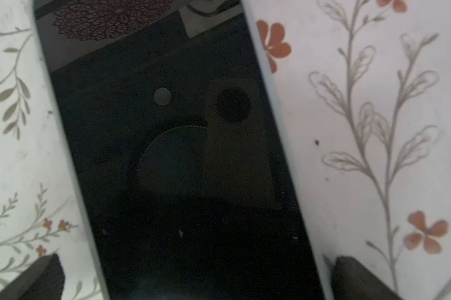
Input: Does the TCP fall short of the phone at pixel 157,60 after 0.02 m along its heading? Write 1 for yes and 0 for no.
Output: 1
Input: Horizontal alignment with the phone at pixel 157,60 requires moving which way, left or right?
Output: Left.
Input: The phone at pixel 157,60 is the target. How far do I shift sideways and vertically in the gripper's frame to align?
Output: 0.014 m left and 0.057 m up.
